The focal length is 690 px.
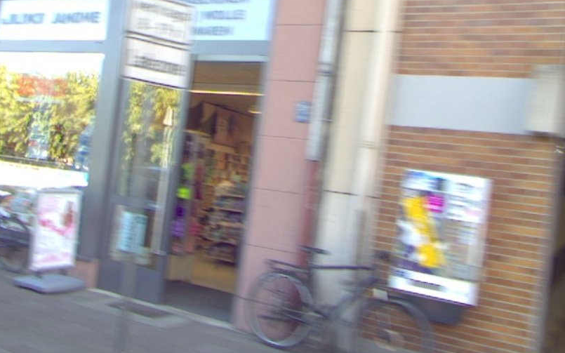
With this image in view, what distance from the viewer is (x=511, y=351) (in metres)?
5.96

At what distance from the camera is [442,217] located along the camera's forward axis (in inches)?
238

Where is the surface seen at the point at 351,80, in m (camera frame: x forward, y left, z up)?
(6.76, -0.64, 0.88)

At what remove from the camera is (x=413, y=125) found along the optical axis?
6.49 m

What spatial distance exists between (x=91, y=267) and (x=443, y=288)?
4.17 metres

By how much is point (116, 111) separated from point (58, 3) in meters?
1.93

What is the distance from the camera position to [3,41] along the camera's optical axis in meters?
9.19

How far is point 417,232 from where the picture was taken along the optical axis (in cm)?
613

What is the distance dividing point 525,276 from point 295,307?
2.05m

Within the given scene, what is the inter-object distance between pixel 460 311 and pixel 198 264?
20.5 ft

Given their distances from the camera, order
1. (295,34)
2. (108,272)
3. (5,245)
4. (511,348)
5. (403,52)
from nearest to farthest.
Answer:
1. (511,348)
2. (403,52)
3. (295,34)
4. (108,272)
5. (5,245)

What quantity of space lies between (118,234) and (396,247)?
3.81 meters

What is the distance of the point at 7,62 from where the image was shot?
12.5 metres

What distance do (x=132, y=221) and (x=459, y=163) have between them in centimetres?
376

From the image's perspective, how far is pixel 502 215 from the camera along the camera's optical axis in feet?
20.0

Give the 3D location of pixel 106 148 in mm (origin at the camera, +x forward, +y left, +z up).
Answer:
(8119, 2115, 323)

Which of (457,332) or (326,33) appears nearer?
(457,332)

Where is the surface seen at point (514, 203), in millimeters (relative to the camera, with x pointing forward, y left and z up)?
(6039, -1924, -216)

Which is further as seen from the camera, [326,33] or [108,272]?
[108,272]

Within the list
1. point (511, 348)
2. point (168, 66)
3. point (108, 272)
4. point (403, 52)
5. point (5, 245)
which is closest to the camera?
point (168, 66)

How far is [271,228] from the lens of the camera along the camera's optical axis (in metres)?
7.02

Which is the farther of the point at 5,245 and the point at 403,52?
the point at 5,245

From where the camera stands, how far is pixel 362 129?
6667 millimetres
